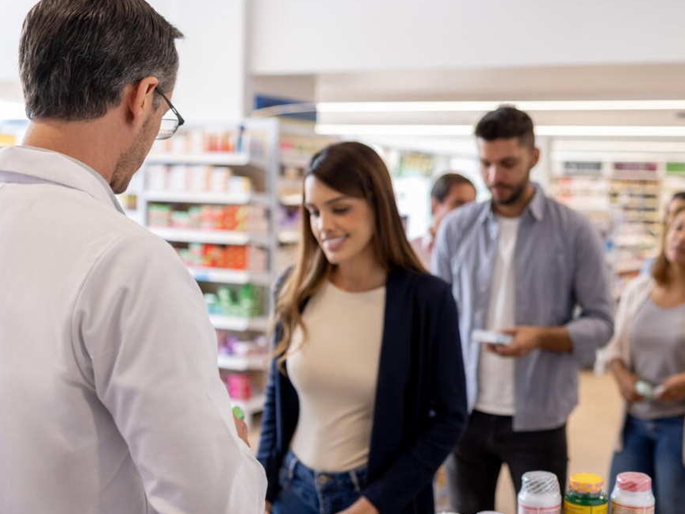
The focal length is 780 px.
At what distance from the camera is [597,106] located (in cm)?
846

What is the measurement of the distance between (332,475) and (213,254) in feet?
14.3

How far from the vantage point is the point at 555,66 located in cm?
529

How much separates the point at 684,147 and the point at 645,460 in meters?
13.5

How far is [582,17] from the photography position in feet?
16.9

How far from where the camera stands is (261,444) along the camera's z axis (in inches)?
85.2

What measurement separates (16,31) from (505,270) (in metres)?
5.08

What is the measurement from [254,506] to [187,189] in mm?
5440

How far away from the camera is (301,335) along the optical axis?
2.11 meters

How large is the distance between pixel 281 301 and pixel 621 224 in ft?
40.9

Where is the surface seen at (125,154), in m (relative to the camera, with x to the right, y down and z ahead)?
(-0.31, -0.15, 1.10)

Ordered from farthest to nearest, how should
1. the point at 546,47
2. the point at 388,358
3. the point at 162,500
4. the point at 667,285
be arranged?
the point at 546,47 → the point at 667,285 → the point at 388,358 → the point at 162,500

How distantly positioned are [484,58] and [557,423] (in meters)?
3.37

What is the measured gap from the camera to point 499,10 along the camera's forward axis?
533 centimetres

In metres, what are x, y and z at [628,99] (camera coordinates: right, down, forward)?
(2.68, -1.48, 7.39)

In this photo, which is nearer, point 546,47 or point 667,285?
point 667,285

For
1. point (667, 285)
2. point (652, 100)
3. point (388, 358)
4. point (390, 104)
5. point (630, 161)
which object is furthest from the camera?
point (630, 161)

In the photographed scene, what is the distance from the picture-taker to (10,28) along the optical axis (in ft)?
20.7

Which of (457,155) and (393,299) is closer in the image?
(393,299)

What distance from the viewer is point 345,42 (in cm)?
570

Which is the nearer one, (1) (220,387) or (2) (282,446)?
(1) (220,387)

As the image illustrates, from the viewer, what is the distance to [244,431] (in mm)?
1211

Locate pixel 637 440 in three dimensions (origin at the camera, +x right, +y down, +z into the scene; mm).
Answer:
(1184, 738, 3164)
